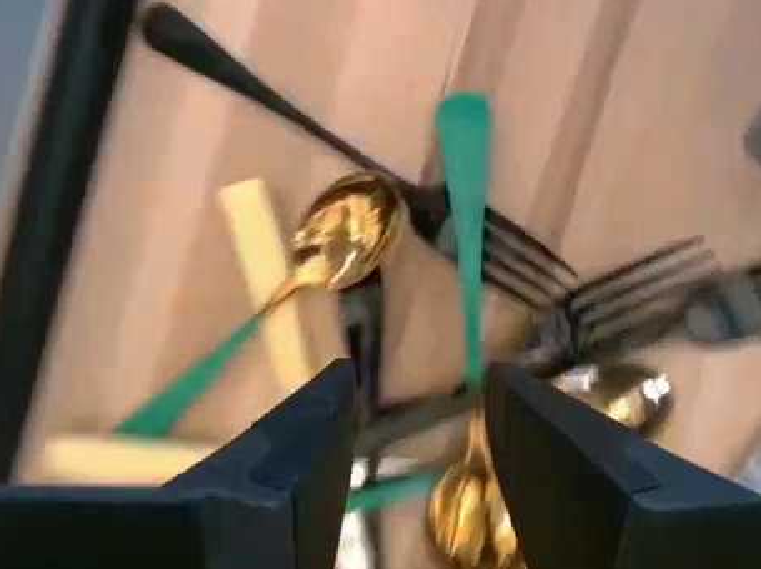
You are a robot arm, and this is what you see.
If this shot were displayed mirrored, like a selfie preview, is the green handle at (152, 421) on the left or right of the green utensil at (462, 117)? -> right
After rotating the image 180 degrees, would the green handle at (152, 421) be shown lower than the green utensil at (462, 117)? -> no
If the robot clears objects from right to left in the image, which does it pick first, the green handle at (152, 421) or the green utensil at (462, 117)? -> the green utensil
